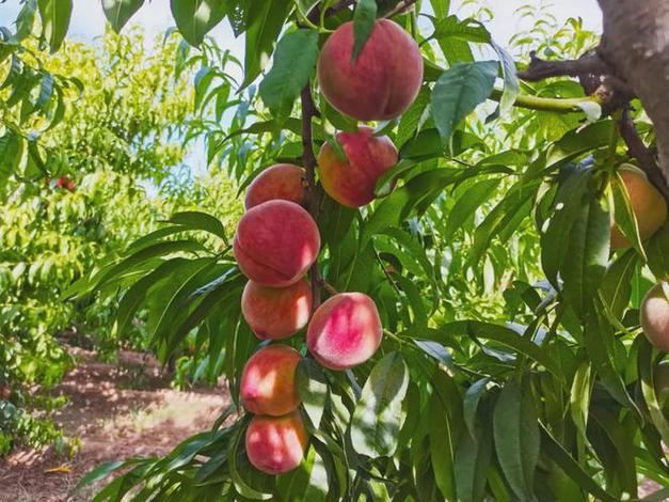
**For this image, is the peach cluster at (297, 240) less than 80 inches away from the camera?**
Yes

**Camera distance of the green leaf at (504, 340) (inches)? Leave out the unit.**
32.4

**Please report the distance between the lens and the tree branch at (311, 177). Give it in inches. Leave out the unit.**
35.0

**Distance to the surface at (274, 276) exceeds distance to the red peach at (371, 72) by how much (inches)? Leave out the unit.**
4.7

